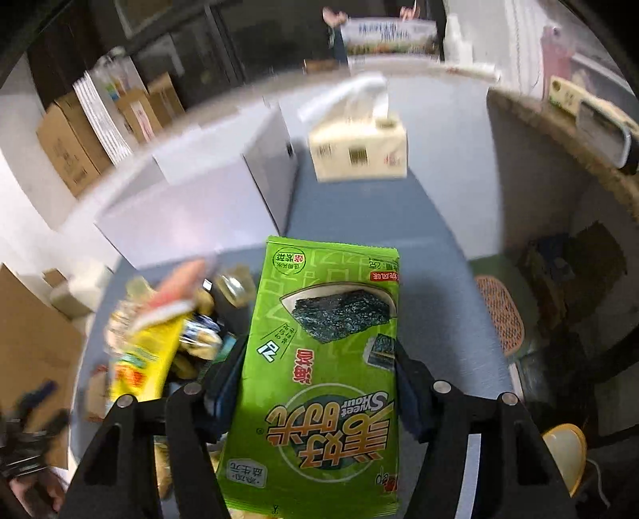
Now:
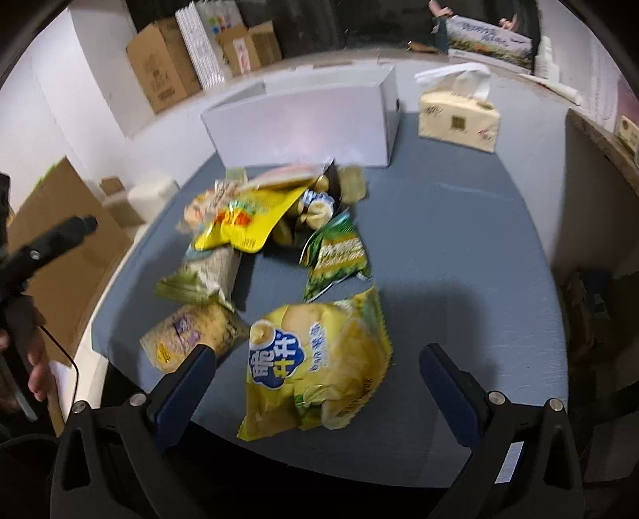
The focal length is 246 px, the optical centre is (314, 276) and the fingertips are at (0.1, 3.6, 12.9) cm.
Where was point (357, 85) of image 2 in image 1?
[222, 164]
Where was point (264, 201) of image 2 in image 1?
[151, 347]
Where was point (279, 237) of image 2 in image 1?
[180, 373]
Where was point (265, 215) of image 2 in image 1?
[154, 364]
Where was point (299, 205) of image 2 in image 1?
[183, 341]
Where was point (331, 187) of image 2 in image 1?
[216, 300]
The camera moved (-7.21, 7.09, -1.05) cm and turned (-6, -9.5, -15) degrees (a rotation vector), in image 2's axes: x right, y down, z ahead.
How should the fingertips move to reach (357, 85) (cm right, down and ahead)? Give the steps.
Same point in image 1: (222, 164)
Lens distortion: too large to triangulate
Depth by eye ≈ 21.2 cm
Right of the camera ≈ 4.7 cm
Down from the camera ≈ -21.4 cm
Offset = (right, down, depth) − fingertips = (4.7, -21.4, 21.2) − (0.1, 3.6, 12.9) = (4.6, -25.0, 8.3) cm
Between the fingers? no
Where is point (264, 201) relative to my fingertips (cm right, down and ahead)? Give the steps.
Same point in image 1: (151, 347)
Lens distortion: too large to triangulate
Depth by eye ≈ 20.8 cm
Right of the camera ≈ -4.5 cm
Down from the camera ≈ -6.6 cm
Offset = (right, down, depth) − fingertips = (-4.5, -6.6, 20.8) − (0.1, 3.6, 12.9) = (-4.6, -10.2, 7.9) cm
Between the fingers? no
